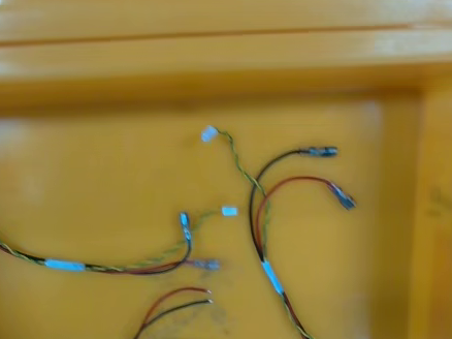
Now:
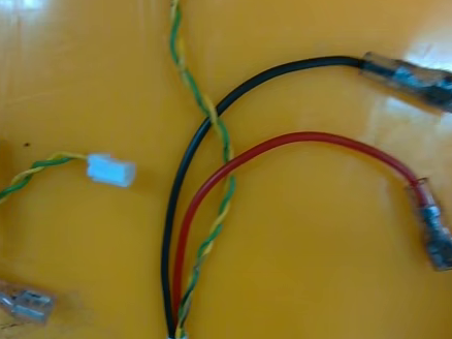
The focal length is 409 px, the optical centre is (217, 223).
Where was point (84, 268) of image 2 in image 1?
[225, 247]
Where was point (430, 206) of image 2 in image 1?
[336, 189]
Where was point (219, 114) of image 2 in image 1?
[257, 181]
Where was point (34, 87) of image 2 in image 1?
[196, 191]
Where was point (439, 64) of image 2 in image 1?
[324, 143]
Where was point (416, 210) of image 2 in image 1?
[332, 192]
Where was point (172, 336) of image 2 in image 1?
[263, 261]
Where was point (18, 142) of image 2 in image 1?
[194, 211]
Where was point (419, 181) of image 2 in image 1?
[330, 182]
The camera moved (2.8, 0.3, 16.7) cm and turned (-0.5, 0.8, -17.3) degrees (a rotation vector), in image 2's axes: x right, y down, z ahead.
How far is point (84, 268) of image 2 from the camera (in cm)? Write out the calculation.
Same point in image 1: (225, 247)
Lens distortion: small
With the camera's turn undone = (225, 247) rotated by (0.5, -0.8, 17.3) degrees = (212, 244)
Shift in x = 212 - 84 = 128 px
Pixels from centre = 212 - 217 = -5 px
Depth = (focal length * move right - pixels from centre * move ahead) / shift = (409 * 2.8 - (-5) * 16.7) / 128 = (1145.2 - (-83.5)) / 128 = 1228.7 / 128 = 9.6 cm
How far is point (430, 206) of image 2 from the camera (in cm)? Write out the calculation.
Same point in image 1: (336, 189)
Lens distortion: small
With the camera's turn undone = (336, 189) rotated by (0.5, -0.8, 17.3) degrees = (335, 222)
Shift in x = 335 - 430 = -95 px
Pixels from centre = 335 - 217 = 118 px
Depth = (focal length * move right - pixels from centre * move ahead) / shift = (409 * 2.8 - 118 * 16.7) / (-95) = (1145.2 - 1970.6) / (-95) = -825.4 / (-95) = 8.7 cm
